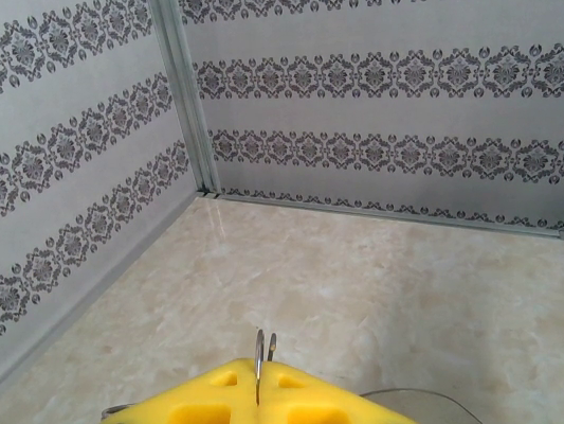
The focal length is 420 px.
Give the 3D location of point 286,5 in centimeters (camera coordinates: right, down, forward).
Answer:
(0.6, -32.2, 66.5)

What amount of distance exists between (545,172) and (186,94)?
622mm

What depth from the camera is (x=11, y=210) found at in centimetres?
51.9

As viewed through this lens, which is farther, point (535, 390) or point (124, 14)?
point (124, 14)

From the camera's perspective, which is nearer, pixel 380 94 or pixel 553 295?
pixel 553 295

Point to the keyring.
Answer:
(259, 348)

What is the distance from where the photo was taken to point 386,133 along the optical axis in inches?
28.06

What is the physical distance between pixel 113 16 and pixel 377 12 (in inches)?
15.86

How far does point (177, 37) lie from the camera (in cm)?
75.0

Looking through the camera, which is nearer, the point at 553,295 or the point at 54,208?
the point at 553,295

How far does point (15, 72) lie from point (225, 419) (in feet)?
1.936

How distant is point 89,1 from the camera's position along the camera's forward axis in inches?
23.74

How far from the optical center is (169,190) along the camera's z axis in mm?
817

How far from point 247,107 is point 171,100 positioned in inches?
5.81

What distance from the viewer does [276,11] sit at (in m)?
0.674

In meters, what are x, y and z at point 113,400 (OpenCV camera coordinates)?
(-0.194, 0.217, 0.458)

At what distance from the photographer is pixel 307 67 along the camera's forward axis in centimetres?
70.5

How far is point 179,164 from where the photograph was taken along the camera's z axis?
2.754 ft
